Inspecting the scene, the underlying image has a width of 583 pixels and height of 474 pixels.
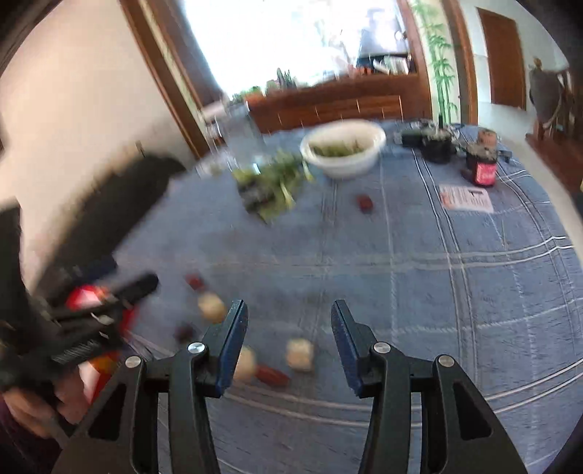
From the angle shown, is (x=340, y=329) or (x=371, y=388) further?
(x=340, y=329)

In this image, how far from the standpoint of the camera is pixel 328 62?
0.809 metres

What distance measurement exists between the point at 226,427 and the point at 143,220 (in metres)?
0.551

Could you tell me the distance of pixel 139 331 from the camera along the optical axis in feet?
0.871

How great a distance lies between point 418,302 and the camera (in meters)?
0.183

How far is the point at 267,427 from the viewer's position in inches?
5.80

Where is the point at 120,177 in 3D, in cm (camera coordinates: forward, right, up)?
(96.5, -95.1, 39.1)

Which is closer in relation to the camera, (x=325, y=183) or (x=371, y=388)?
(x=371, y=388)

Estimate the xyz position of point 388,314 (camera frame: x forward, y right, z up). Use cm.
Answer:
(18.8, 9.3, -6.3)

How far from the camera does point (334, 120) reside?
0.909 m

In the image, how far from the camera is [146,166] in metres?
1.079

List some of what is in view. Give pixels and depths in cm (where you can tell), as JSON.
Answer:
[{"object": "red-labelled jar", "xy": [482, 167]}, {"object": "pale chunk", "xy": [299, 354], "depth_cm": 17.0}, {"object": "red date", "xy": [271, 375], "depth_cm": 17.0}, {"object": "paper card", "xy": [464, 198], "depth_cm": 24.1}]

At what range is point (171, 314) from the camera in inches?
10.60

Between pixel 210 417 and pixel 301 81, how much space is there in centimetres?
124.0

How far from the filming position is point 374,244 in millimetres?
248

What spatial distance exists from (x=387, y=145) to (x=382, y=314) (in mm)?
350

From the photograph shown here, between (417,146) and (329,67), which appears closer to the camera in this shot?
(417,146)

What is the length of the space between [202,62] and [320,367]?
63.31 inches
